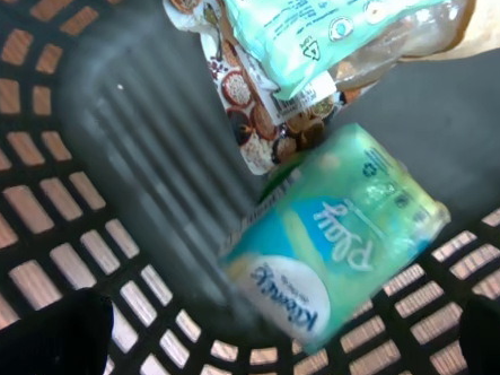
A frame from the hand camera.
(1) How wide is the pale teal packet located at 350,219 from the gripper's point of view?
Solution: About 5.2 cm.
(2) Compute the real length of the pale teal packet located at 350,219.
Solution: About 7.4 cm.
(3) How far back from the lens is the pale teal packet located at 350,219?
Solution: About 12.8 cm.
